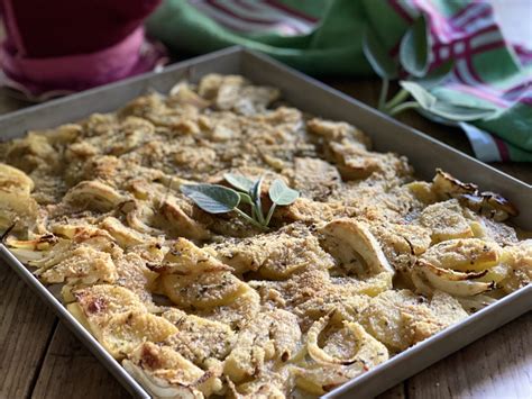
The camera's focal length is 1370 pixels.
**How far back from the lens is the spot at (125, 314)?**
roughly 30.9 in

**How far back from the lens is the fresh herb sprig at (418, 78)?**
roughly 41.7 in

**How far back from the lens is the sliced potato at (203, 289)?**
roughly 32.0 in

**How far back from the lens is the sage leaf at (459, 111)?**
roughly 39.7 in

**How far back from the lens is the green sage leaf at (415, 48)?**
roughly 41.8 in

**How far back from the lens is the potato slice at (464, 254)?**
roughly 32.4 in

